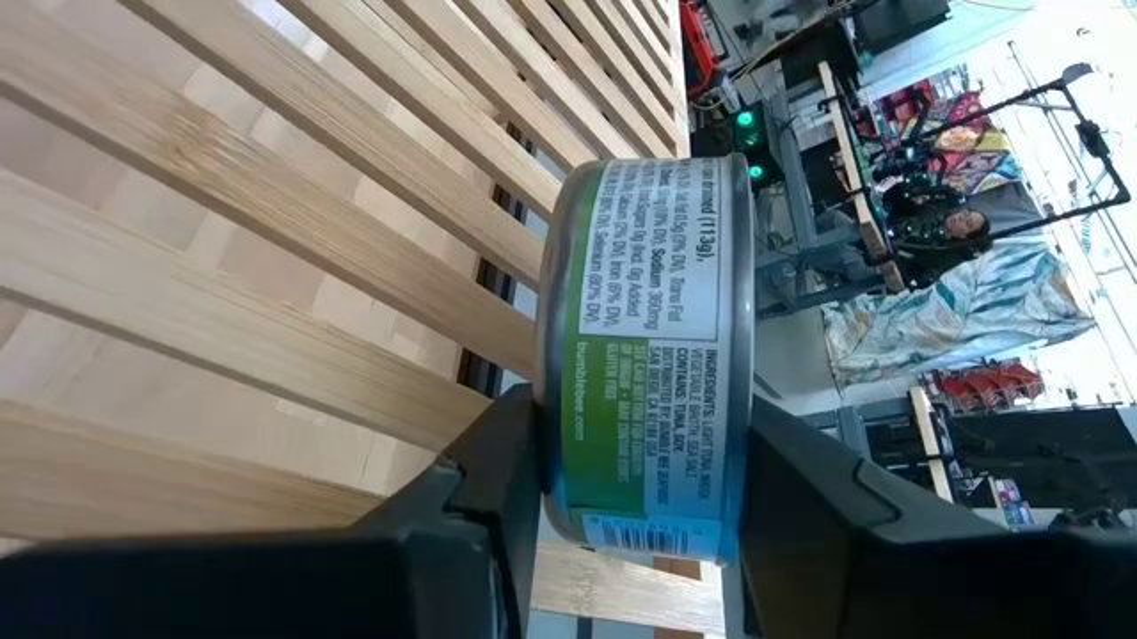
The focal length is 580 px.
the green-labelled can actual length (inches): 2.7
required jaw opening for the green-labelled can (inches): 1.3
depth at the green-labelled can (inches): 3.5
